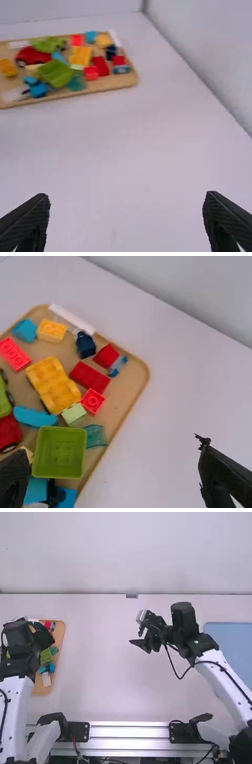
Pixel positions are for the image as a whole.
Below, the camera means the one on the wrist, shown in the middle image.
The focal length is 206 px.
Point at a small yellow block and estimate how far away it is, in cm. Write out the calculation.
Position in the image: (51, 331)
Endpoints: (37, 328), (64, 334)
Size in pixels = √((64 - 37)² + (334 - 328)²) = 28 px
Actual size ≈ 5.0 cm
Depth = focal length × actual size / size in pixels = 206 × 5.0 / 28 = 36.8 cm
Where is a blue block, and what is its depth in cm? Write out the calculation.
Position in the image: (25, 330)
Endpoints: (15, 324), (36, 335)
Size in pixels = √((36 - 15)² + (335 - 324)²) = 24 px
Actual size ≈ 4.0 cm
Depth = focal length × actual size / size in pixels = 206 × 4.0 / 24 = 34.3 cm
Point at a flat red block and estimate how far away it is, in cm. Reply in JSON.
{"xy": [90, 376], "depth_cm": 34.8}
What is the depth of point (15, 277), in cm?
44.4
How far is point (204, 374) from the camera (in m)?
0.41
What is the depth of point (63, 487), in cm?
29.0
